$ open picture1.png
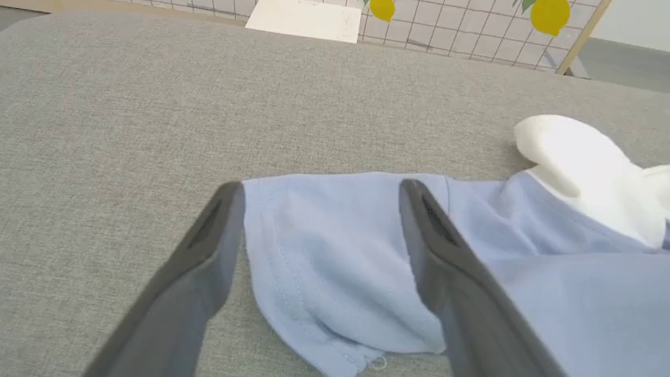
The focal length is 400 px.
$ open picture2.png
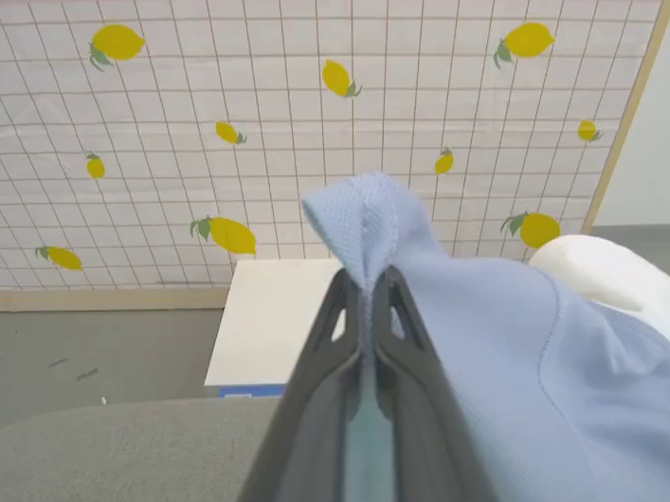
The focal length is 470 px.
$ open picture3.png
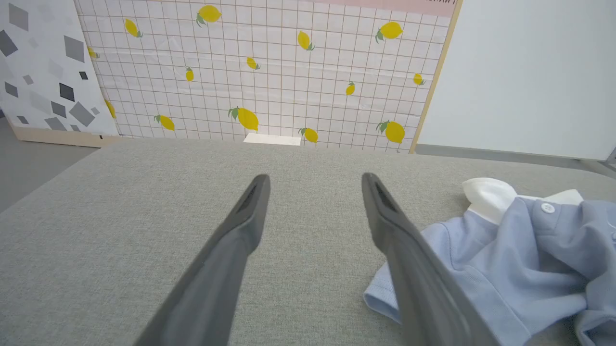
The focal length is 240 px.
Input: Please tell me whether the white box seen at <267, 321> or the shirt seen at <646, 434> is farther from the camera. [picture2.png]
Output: white box
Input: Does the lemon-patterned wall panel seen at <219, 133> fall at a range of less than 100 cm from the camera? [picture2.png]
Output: yes
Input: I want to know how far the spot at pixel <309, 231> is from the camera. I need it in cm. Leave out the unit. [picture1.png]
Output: 21.1
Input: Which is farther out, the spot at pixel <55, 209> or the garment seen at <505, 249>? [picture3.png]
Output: spot at pixel <55, 209>
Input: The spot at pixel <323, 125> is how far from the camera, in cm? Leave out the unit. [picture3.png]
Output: 93.1
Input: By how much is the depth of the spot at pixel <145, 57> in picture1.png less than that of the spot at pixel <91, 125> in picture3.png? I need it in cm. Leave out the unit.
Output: 65.5
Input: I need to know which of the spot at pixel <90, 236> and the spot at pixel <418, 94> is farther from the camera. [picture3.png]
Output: spot at pixel <418, 94>
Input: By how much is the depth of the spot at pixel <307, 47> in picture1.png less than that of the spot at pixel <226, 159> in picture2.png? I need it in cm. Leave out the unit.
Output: 41.4
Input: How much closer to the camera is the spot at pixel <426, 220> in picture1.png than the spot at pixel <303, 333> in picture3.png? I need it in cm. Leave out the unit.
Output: 8.1
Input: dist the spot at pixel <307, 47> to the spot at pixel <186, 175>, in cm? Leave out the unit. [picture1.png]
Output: 18.2
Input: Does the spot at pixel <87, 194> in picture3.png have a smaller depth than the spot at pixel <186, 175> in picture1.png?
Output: no
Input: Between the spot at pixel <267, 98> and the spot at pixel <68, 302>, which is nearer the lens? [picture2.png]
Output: spot at pixel <267, 98>
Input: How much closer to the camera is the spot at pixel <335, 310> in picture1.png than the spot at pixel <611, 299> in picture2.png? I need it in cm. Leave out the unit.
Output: 3.4
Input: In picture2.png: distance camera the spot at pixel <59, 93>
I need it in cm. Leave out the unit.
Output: 69.7
